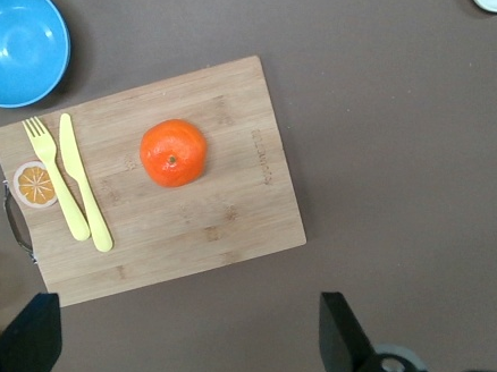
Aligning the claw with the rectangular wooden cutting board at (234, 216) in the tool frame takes 2.8 cm to the right and 6.7 cm down.
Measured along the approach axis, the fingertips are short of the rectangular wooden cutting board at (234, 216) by 36.8 cm.
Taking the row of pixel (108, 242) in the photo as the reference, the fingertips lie below it.
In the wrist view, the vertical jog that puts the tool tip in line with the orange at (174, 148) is 2.3 cm up.
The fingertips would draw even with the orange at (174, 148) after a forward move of 30.9 cm.
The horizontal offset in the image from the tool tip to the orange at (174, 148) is 3.8 cm to the left.
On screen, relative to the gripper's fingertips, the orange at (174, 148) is higher.
